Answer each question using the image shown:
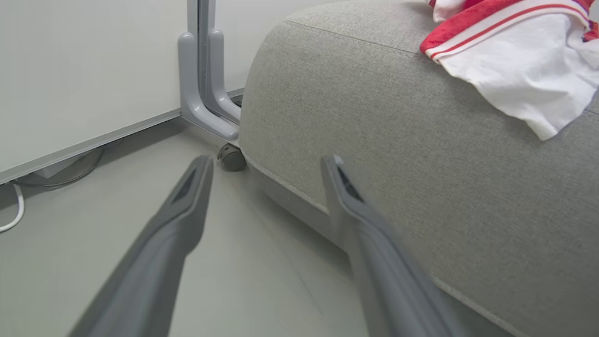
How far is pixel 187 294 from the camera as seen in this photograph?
38.9cm

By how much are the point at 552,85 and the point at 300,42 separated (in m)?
0.236

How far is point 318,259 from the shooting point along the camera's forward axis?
47.1 centimetres

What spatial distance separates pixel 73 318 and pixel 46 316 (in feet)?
0.110

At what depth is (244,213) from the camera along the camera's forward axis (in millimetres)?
513

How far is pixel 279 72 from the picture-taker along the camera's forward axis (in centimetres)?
35.1

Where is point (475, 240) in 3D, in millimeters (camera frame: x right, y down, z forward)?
(165, 67, 286)

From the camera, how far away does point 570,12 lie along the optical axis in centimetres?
22.7

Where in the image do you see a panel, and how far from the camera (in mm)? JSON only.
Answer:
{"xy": [15, 56], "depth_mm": 326}

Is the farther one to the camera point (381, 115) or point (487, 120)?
point (381, 115)

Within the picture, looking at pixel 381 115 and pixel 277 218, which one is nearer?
pixel 381 115

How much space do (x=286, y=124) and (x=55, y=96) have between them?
0.356 metres

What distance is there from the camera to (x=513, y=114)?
237mm

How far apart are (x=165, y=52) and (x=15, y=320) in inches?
17.95

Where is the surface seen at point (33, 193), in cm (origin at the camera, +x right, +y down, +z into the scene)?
(-45.6, 4.6, 45.2)

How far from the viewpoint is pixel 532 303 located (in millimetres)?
279

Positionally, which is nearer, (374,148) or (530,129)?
(530,129)

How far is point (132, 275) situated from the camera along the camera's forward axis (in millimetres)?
62
